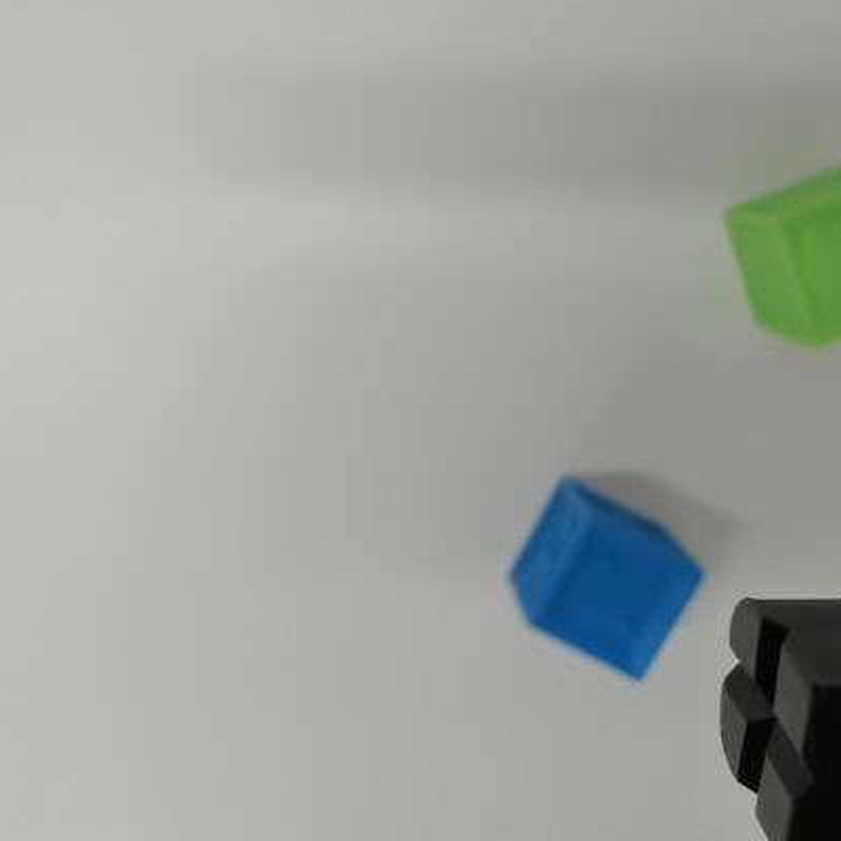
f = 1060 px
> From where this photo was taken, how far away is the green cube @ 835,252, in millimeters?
about 413 mm
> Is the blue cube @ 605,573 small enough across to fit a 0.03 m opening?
no
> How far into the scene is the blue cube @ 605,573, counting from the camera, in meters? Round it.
about 0.44 m
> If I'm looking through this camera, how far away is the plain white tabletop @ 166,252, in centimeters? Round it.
about 47 cm
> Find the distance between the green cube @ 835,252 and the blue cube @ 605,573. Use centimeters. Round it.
about 16 cm
